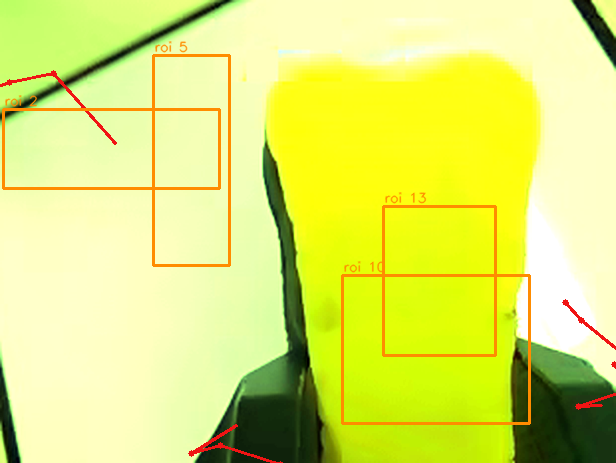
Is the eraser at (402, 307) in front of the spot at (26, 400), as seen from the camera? Yes
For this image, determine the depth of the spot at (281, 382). Its depth is about 8.5 cm.
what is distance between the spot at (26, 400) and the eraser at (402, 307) roughly 14.2 cm
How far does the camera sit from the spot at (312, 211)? It's 9.0 cm away.
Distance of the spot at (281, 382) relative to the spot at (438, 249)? Somewhere around 2.3 cm.
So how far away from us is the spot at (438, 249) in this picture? Maybe 8.8 cm.
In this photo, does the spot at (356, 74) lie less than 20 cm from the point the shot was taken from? Yes
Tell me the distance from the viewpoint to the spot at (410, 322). Estimated at 8.7 cm.
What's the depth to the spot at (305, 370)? Depth: 8.9 cm.
